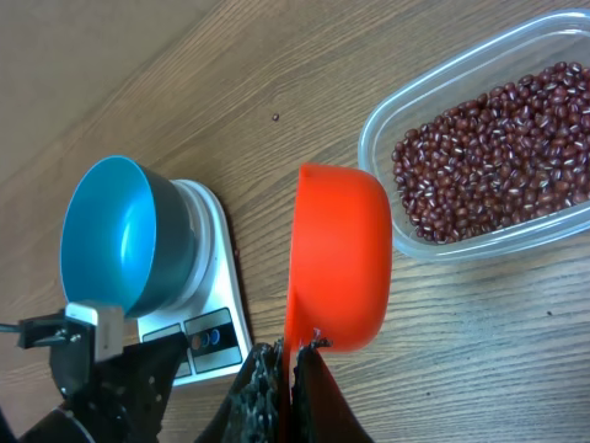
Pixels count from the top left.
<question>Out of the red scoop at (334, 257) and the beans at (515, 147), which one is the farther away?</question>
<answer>The beans.</answer>
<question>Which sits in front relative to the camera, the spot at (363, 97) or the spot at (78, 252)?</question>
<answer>The spot at (363, 97).</answer>
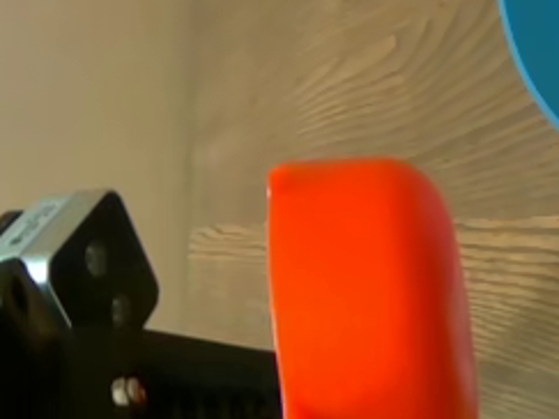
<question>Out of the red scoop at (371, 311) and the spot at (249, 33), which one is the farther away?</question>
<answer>The spot at (249, 33).</answer>
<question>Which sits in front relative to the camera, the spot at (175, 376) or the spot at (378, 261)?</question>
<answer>The spot at (378, 261).</answer>
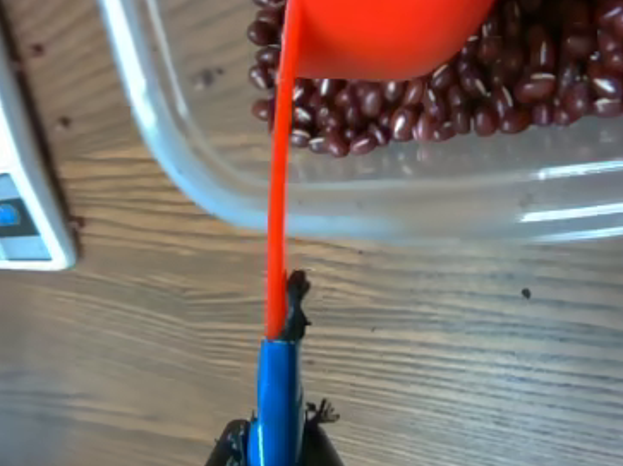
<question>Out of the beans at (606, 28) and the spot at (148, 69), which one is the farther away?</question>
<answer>The spot at (148, 69).</answer>
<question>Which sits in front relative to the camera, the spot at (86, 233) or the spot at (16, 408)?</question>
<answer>The spot at (86, 233).</answer>
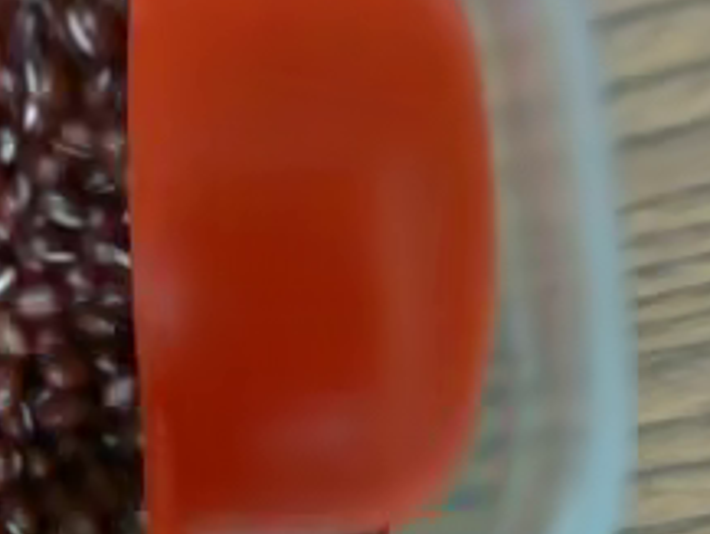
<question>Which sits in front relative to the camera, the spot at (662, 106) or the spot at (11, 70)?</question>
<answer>The spot at (11, 70).</answer>
